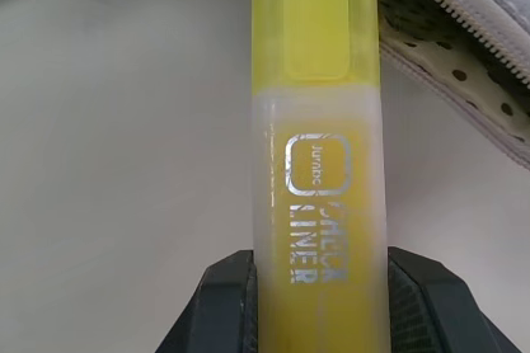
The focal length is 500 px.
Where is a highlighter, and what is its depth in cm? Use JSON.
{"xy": [320, 220], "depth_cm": 8.6}
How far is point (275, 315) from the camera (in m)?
0.085
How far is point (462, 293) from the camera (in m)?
0.073
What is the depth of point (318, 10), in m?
0.092
